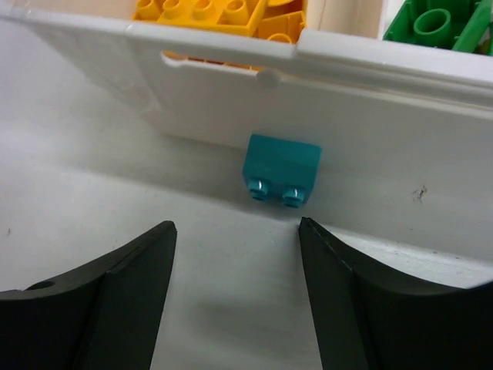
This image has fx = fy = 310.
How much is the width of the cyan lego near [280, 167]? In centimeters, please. About 3.1 centimeters
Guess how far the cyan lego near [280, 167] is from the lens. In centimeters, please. About 13.0 centimeters
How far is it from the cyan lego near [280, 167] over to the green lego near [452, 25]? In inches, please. About 3.7 inches
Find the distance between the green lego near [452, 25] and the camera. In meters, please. About 0.127 meters
